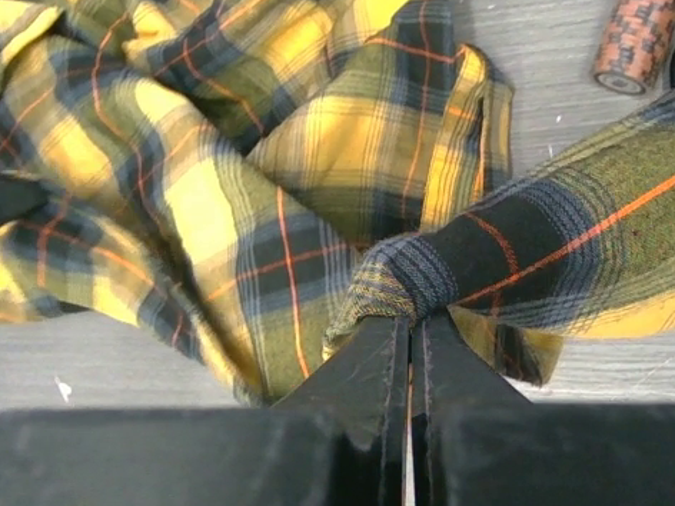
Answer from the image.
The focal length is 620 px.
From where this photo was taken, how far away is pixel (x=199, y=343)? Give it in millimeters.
370

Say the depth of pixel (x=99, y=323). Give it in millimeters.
535

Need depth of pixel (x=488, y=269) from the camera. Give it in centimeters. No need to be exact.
13

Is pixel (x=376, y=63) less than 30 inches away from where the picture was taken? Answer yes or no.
yes

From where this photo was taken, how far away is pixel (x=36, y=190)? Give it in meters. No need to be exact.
0.46

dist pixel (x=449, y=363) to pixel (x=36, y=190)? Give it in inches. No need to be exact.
17

